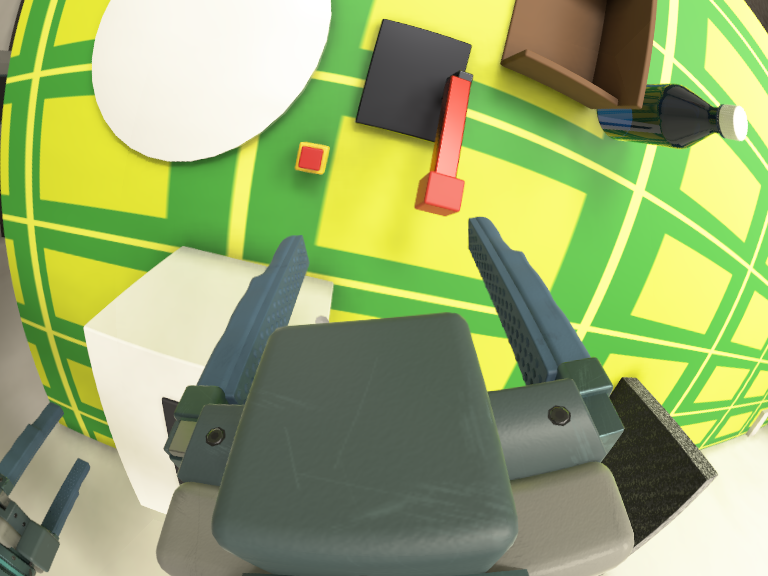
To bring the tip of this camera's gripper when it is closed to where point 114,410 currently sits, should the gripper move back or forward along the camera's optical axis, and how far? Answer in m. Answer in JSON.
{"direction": "forward", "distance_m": 0.039}

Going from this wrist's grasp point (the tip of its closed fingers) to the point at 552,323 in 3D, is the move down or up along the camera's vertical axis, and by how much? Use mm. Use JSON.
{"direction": "down", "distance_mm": 34}

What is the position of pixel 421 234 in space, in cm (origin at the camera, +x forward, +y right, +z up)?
(35.5, 3.9, 5.6)

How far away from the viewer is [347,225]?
34.5 cm

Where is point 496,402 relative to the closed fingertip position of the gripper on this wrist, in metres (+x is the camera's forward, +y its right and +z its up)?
(-0.107, 0.020, -0.045)

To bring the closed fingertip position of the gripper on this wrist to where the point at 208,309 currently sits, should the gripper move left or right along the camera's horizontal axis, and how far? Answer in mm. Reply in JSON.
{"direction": "left", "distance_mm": 142}

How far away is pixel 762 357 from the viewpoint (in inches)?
22.90

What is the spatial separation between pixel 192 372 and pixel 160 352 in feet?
0.085

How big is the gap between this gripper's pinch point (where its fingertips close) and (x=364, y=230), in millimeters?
187

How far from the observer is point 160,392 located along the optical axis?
0.200 m

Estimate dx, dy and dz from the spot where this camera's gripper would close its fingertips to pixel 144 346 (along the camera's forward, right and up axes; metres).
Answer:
(0.019, -0.160, -0.062)

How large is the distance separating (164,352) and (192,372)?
0.93 inches

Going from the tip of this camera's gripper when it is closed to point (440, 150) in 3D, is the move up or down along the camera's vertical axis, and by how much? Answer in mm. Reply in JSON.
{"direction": "up", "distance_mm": 79}

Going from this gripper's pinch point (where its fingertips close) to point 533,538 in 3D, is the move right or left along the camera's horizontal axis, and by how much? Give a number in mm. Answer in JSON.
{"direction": "right", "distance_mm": 21}

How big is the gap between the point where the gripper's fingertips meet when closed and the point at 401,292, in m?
0.218

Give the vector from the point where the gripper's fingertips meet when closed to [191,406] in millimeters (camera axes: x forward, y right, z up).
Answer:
(-92, -51, -54)

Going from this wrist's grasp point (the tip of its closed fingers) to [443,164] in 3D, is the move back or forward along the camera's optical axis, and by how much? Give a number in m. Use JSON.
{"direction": "forward", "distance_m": 0.072}

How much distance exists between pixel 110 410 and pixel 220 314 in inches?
5.23

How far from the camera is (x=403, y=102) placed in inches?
11.28

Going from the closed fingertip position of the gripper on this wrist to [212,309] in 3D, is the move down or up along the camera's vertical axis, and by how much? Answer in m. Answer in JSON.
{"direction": "down", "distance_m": 0.041}
